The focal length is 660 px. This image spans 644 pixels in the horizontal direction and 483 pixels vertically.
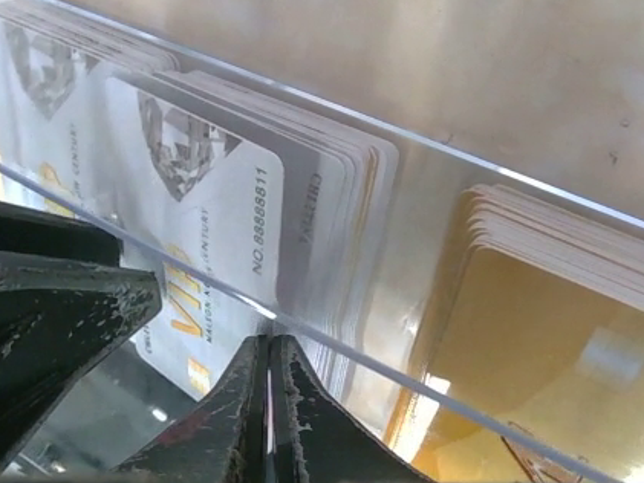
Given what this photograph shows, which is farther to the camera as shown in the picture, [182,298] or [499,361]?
[182,298]

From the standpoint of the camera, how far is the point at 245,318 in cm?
14.9

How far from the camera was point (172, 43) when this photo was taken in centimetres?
15.6

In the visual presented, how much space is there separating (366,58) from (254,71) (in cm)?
2.8

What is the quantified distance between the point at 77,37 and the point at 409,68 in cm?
7.9

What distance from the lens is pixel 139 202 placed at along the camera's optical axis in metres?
0.15

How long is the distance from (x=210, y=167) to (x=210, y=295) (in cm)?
3.1

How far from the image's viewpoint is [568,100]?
11.8 centimetres

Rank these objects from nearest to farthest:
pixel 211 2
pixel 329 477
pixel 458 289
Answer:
1. pixel 329 477
2. pixel 458 289
3. pixel 211 2

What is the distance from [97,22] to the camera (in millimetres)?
161

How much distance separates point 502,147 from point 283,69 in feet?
0.16

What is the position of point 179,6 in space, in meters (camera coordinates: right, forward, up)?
(-0.033, 0.151, 0.054)

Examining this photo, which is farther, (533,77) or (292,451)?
(533,77)

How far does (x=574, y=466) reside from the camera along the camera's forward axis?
11.6cm

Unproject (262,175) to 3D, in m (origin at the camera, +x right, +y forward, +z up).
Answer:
(-0.012, 0.131, 0.013)

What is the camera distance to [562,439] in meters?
0.12

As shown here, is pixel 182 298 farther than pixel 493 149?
Yes

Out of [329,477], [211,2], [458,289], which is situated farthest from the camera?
[211,2]

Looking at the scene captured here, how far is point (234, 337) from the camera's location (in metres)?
0.16

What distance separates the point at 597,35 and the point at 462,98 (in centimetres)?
2.6

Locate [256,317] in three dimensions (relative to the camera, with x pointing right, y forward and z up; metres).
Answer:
(-0.015, 0.146, -0.017)

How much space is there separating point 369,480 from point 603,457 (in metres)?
0.06

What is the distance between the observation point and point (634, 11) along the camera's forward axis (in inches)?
4.22
